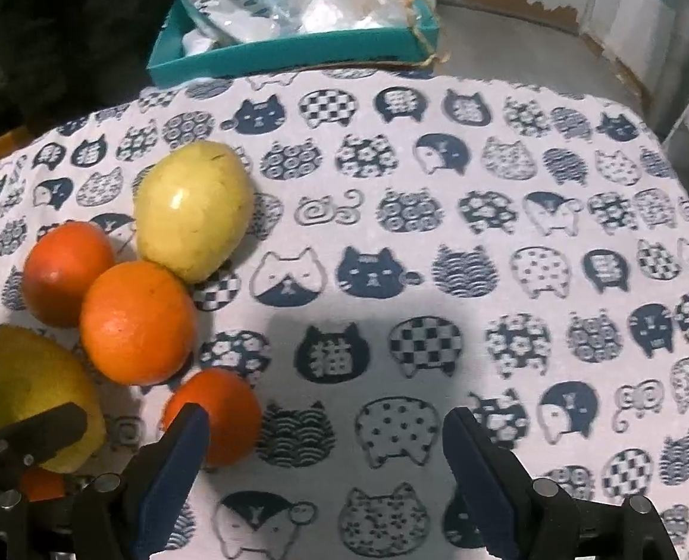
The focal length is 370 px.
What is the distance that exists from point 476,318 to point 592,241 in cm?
10.9

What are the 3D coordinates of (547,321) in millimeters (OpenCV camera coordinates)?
(118, 21, 189)

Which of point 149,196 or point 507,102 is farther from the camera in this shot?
point 507,102

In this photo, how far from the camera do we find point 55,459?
0.361 ft

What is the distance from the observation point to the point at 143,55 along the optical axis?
47.8 centimetres

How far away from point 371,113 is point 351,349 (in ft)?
0.55

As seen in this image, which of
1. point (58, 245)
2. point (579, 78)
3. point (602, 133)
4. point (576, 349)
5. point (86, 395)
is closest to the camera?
point (86, 395)

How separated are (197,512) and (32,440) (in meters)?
0.09

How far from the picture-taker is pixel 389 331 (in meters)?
0.19

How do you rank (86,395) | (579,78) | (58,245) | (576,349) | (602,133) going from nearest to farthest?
(86,395) < (58,245) < (576,349) < (602,133) < (579,78)

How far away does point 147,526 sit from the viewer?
0.192ft

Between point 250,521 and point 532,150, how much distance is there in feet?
0.97

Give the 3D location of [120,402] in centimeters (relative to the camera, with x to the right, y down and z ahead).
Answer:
(-12.5, 6.6, 17.0)

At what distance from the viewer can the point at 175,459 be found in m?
0.08

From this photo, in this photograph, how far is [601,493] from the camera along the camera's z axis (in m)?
0.14

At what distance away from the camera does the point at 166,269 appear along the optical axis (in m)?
0.17

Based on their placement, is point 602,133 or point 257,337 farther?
point 602,133

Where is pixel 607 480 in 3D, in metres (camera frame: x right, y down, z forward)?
(0.148, 0.105, 0.141)

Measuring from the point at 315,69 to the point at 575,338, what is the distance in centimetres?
38.1

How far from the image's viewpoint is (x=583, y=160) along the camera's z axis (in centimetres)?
23.3

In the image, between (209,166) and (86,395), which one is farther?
(209,166)

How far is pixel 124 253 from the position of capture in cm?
21.0

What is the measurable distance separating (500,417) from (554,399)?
0.03m
